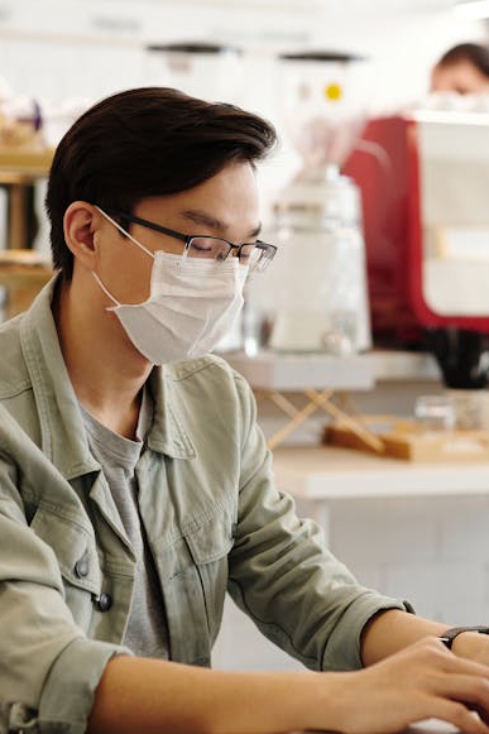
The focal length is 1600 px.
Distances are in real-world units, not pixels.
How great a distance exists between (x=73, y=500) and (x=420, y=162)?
2.20m

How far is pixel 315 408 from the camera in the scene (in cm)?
350

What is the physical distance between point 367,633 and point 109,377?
1.32 feet

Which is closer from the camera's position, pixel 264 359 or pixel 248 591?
pixel 248 591

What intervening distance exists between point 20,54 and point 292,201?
2256 millimetres

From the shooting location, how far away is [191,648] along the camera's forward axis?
5.94 ft

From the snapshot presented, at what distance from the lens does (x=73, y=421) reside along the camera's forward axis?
1.69 meters

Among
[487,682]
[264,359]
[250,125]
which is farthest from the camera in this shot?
[264,359]

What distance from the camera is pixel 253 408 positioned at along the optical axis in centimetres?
199

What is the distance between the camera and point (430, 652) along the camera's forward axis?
1.44m

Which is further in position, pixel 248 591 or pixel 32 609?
pixel 248 591

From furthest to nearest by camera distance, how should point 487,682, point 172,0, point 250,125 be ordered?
point 172,0 > point 250,125 > point 487,682

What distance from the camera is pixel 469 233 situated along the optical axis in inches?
147

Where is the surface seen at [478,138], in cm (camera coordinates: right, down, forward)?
(56, -54, 379)

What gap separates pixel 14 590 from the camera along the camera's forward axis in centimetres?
149

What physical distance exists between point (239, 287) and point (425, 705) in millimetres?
598

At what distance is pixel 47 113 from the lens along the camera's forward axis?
5.00 metres

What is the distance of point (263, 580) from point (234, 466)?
5.4 inches

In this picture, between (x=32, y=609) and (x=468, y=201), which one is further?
(x=468, y=201)

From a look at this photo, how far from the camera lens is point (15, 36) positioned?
534 cm

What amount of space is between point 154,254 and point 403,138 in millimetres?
2080

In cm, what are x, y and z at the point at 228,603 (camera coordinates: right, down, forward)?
(-4, 51, 349)

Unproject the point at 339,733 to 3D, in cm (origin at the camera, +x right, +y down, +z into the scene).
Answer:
(9, 34, 149)
